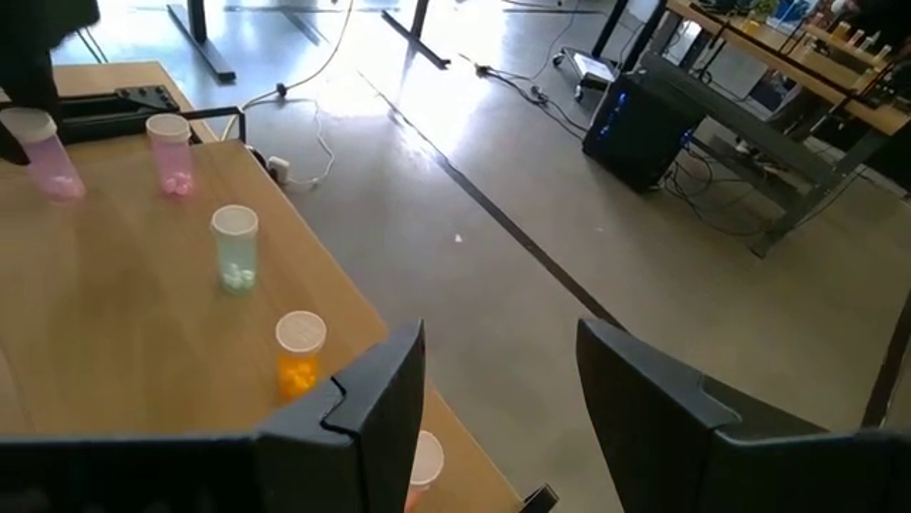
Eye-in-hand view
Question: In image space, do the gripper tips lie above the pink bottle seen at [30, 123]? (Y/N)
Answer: N.

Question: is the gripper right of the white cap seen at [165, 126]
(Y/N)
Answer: Y.

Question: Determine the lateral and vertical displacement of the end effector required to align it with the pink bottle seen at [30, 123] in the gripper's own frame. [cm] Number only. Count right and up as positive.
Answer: -28.2, 3.3

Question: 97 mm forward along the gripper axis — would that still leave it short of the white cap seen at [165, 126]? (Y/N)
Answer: Y.

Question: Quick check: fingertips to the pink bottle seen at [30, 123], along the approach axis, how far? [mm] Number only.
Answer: 199

